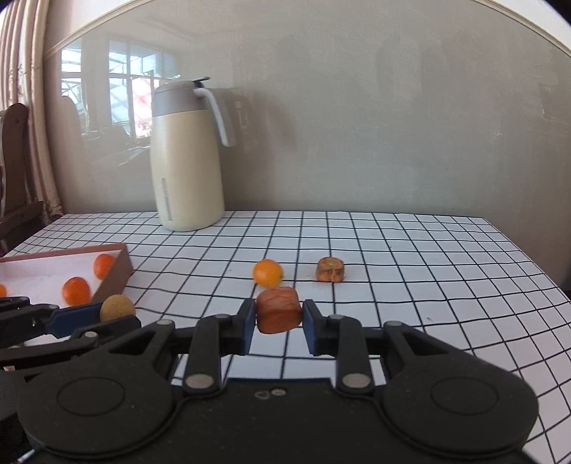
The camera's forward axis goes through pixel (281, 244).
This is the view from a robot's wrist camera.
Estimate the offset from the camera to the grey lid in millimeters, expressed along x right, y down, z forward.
(-174, -237, 375)

